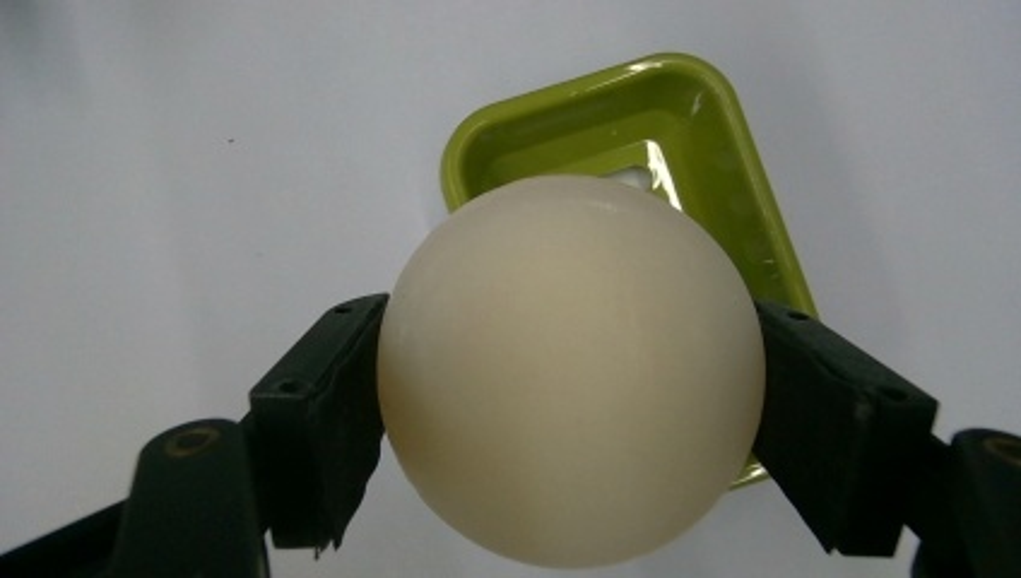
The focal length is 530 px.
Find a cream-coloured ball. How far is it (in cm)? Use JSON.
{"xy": [571, 367], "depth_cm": 7.3}
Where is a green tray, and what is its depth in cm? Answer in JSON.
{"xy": [639, 121], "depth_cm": 17.6}
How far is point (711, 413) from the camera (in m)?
0.08
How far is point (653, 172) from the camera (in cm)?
18.2
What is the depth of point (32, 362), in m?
0.20
